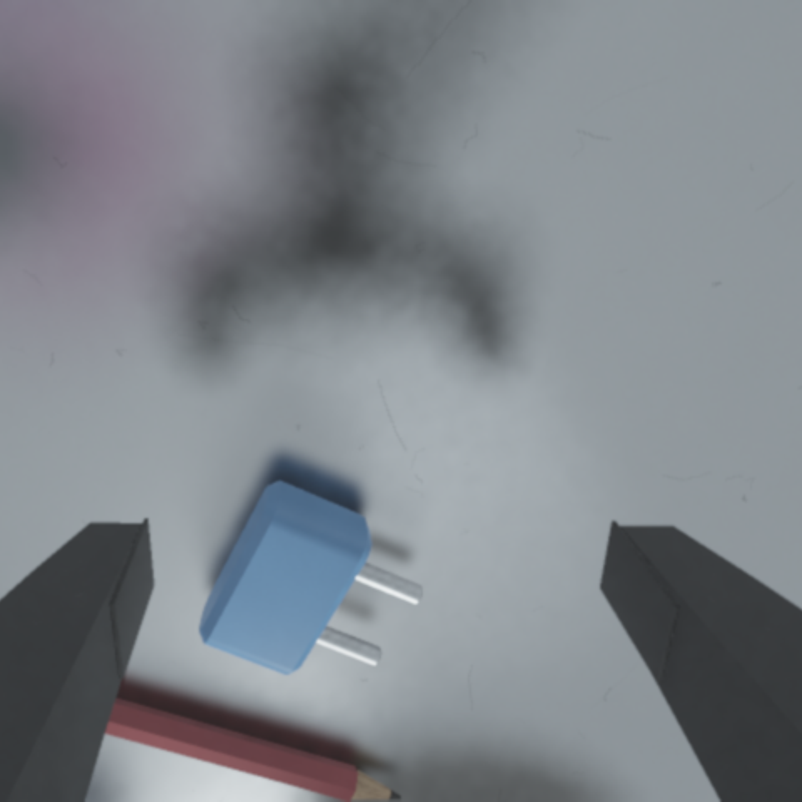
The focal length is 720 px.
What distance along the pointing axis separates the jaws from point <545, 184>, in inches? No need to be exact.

2 inches or so.

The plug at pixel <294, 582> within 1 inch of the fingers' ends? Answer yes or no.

no

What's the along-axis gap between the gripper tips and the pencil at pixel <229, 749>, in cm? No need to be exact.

4 centimeters along the approach axis.

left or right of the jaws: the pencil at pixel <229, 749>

Left, that's it.

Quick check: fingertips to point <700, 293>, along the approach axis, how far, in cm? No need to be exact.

4 centimeters more.

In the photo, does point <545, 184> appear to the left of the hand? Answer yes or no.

no

